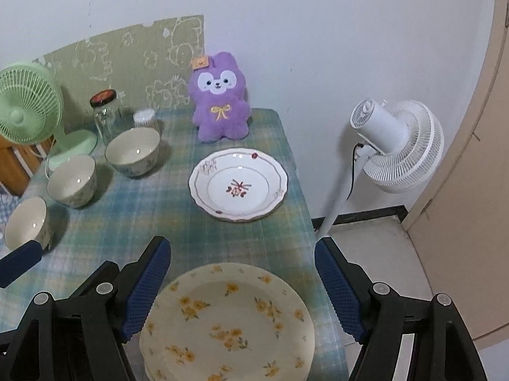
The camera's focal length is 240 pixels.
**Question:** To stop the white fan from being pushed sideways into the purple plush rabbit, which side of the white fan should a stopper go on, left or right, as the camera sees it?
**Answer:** left

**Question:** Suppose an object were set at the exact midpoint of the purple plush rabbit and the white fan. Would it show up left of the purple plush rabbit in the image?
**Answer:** no

